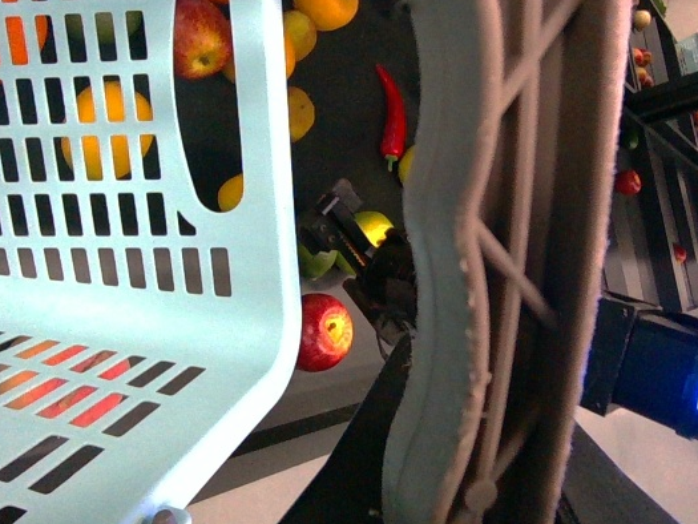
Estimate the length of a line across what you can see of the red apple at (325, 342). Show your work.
Actual size ≈ 7.3 cm
Opposite edges: (323, 370), (329, 295)
Apparent size = √((329 − 323)² + (370 − 295)²) = 75 px
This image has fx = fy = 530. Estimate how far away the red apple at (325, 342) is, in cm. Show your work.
Distance from the camera = focal length × actual size / apparent size = 530 × 7.3 / 75 = 51.6 cm
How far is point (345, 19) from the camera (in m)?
0.663
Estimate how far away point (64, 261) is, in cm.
25.8
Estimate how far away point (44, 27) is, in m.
0.231
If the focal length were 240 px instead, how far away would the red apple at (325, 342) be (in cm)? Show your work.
Distance from the camera = focal length × actual size / apparent size = 240 × 7.3 / 75 = 23.4 cm
